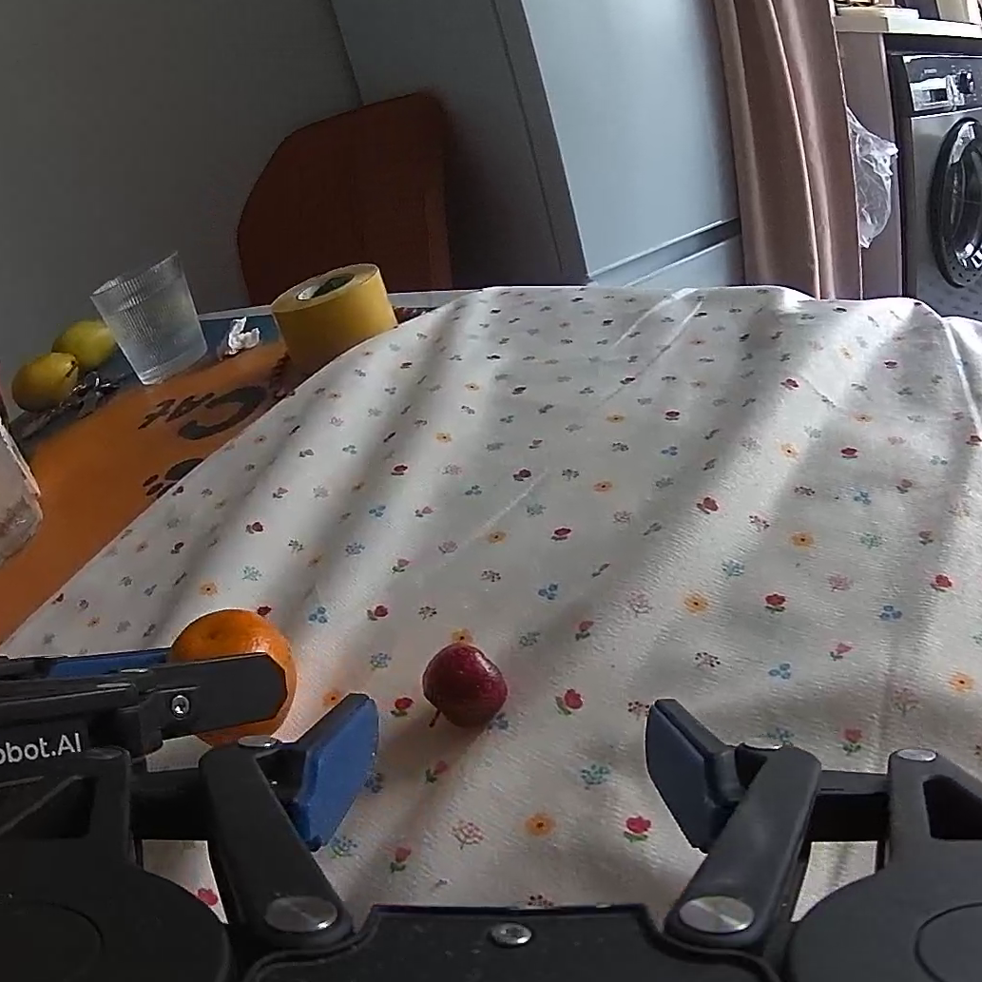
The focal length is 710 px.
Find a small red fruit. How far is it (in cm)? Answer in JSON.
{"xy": [462, 685], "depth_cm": 19.9}
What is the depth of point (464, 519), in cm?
28.7
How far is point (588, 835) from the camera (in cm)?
17.1
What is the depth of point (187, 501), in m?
0.347
